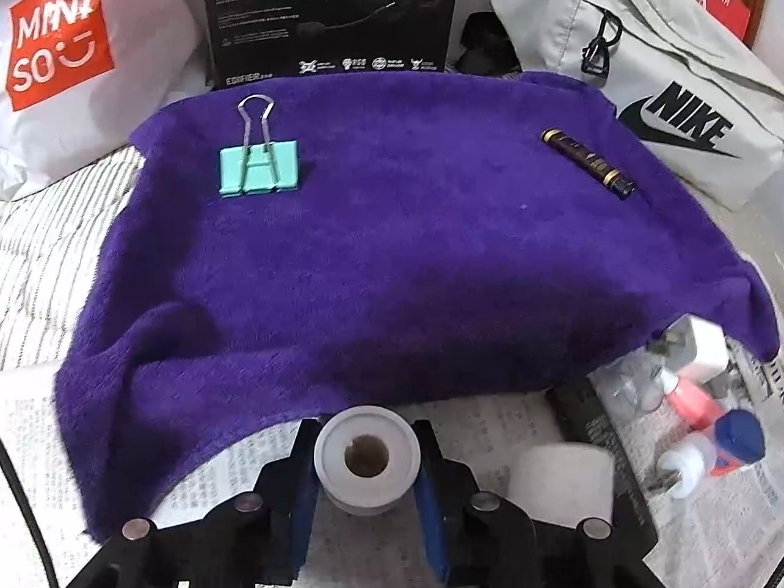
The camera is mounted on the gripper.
Query: Taking max over x of the image's centre point and the teal binder clip, which would be picked, the centre or the object?
Result: The centre
Query: If you removed whichever of the dark gold-banded battery at (588,162) or the teal binder clip is further right in the image, which would remain?
Result: The teal binder clip
